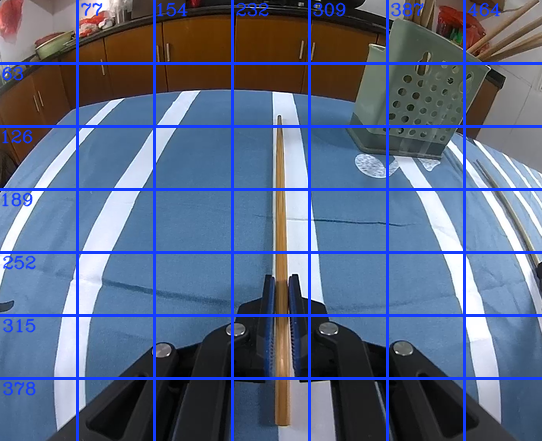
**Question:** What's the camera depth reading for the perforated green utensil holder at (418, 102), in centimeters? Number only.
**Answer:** 18

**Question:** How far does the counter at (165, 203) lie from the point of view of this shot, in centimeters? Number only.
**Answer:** 16

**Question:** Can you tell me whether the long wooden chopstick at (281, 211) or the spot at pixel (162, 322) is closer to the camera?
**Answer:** spot at pixel (162, 322)

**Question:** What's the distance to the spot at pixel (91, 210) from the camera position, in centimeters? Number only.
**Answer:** 15

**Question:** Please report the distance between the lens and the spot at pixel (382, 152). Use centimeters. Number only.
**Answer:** 23

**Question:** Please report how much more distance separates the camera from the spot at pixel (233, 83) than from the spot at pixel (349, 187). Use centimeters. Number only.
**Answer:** 97

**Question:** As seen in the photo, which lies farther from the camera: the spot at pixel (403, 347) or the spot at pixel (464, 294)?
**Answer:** spot at pixel (464, 294)

